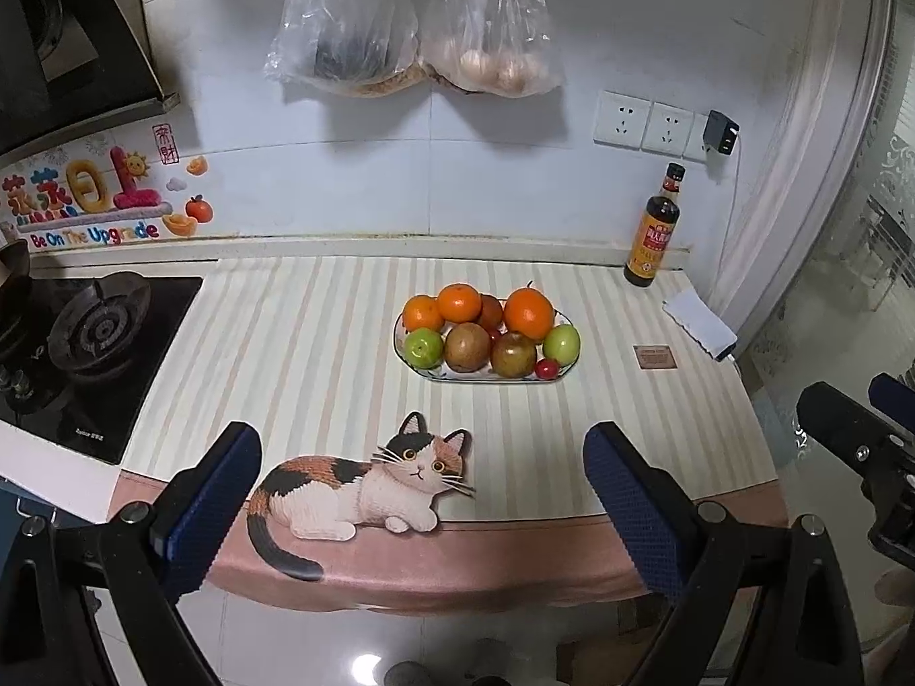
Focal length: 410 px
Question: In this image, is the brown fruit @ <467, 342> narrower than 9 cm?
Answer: Yes.

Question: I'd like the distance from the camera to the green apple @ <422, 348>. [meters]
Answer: 0.533 m, roughly.

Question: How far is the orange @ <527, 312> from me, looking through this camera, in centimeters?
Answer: 56.5 cm.

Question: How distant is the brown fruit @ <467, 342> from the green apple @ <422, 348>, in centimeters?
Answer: ~5.9 cm

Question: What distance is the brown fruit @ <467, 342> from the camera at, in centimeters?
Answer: 53.1 cm from the camera.

